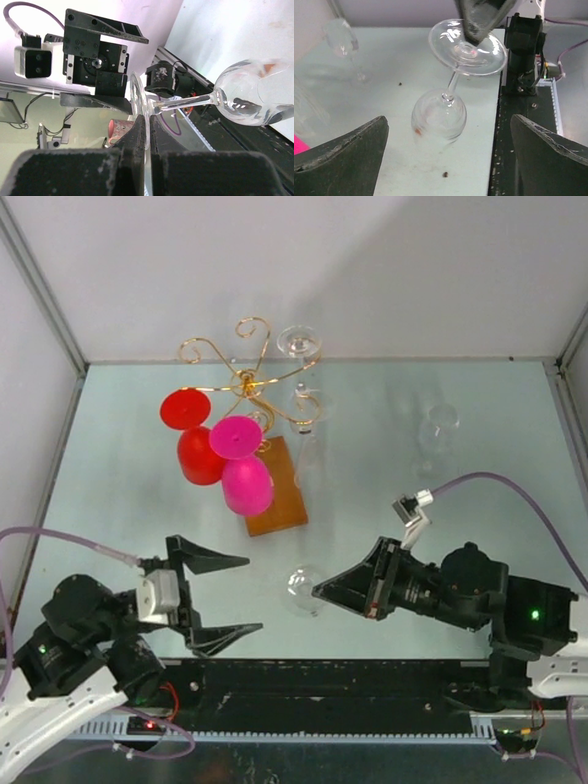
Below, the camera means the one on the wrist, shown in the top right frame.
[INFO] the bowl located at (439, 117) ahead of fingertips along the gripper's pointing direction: 50 mm.
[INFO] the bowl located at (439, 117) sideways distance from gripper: 9 mm to the left.
